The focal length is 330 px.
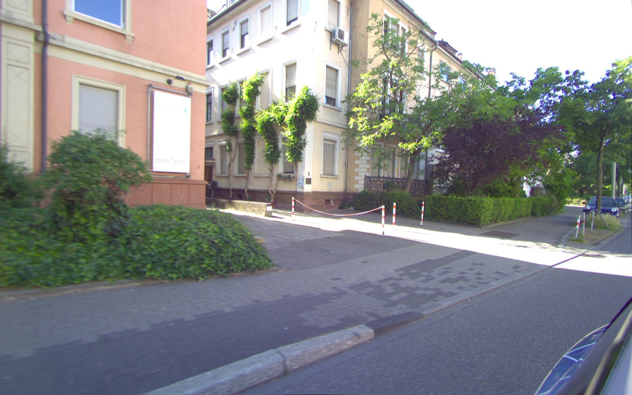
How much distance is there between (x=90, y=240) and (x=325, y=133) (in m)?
13.4

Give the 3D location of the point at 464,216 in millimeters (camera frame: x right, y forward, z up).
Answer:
(6347, 13550, -891)

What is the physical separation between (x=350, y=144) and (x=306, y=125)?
2.48m

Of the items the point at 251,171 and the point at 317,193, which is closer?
the point at 317,193

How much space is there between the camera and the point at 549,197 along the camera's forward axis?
22810 millimetres

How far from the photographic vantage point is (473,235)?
1070 cm

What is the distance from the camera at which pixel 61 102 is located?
9234mm

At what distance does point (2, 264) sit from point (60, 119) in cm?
689

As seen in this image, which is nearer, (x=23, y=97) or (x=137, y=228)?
(x=137, y=228)

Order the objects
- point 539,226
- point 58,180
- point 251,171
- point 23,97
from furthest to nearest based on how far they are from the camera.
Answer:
1. point 251,171
2. point 539,226
3. point 23,97
4. point 58,180

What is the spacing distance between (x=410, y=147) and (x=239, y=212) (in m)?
7.95

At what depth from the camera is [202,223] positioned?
5.66m

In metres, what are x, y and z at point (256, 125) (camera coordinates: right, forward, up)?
(-3.09, 18.46, 3.68)

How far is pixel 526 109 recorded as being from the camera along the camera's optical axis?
17.0m

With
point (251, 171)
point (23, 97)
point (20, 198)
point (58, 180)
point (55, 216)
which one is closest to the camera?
point (58, 180)

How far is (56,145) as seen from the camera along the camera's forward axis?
15.1 feet

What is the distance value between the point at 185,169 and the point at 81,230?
6815mm

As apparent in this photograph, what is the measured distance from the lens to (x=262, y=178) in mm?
18784

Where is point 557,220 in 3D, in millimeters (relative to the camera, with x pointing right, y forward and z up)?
(13399, 17846, -1415)

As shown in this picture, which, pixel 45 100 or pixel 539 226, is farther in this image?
pixel 539 226

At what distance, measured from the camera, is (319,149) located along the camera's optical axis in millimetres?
16942

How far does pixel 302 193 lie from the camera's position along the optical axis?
1634cm

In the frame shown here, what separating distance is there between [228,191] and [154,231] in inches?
649
